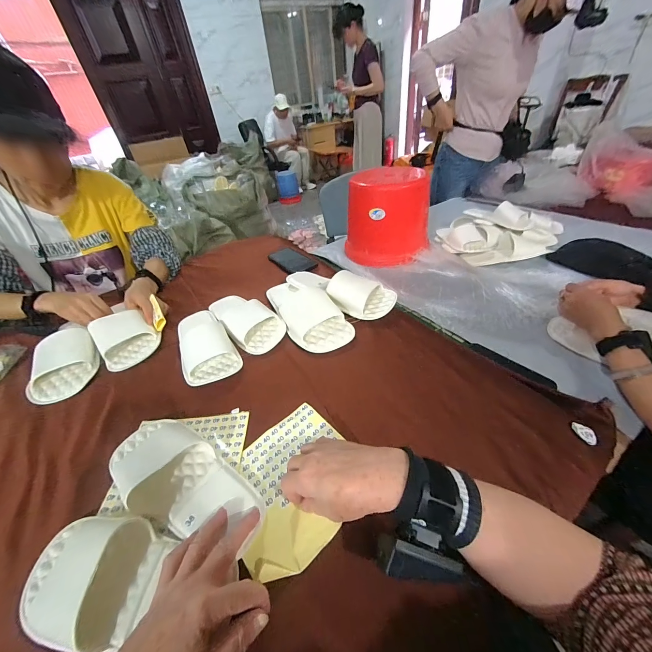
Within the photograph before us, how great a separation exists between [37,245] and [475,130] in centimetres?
172.1

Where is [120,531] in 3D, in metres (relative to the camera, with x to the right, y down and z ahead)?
(-0.207, 0.208, 0.286)

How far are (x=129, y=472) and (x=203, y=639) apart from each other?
0.195m

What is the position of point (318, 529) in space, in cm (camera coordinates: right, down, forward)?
(-0.8, 22.2, 30.9)

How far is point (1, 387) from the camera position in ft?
1.738

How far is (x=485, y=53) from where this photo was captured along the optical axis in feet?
3.706

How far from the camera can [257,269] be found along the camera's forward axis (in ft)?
2.669

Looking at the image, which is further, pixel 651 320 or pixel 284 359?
pixel 651 320

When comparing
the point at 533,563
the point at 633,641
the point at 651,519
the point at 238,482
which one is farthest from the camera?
the point at 651,519

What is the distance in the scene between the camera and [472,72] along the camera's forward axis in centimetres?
117.4

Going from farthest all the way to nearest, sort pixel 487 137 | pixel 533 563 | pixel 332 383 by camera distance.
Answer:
pixel 487 137
pixel 332 383
pixel 533 563

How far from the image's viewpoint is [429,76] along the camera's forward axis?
1.237 m

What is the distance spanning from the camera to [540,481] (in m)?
0.323

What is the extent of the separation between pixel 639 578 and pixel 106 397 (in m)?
0.690

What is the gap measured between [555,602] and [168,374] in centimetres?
57.6

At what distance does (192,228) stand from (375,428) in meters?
1.843

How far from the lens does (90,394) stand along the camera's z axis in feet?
1.663

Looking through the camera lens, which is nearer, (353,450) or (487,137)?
(353,450)

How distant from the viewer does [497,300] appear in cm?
73.8

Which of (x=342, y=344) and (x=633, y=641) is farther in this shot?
(x=342, y=344)

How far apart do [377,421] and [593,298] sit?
508 mm

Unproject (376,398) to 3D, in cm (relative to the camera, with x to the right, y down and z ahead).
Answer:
(7.7, 11.2, 43.7)

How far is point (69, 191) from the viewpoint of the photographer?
0.746 m
